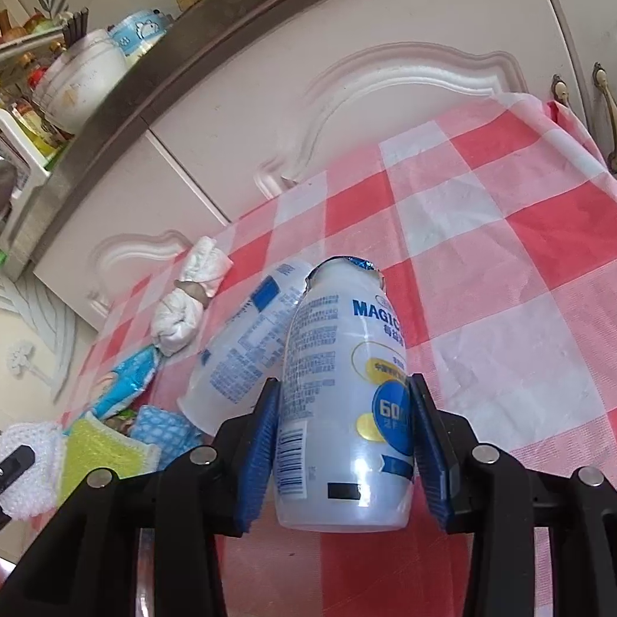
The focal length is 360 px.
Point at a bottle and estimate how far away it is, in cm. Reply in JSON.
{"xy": [345, 472], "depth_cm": 8.3}
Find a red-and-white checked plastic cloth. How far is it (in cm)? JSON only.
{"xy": [554, 320], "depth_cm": 12.3}
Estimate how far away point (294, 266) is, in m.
0.170
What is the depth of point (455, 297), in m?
0.158
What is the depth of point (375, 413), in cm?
9.3
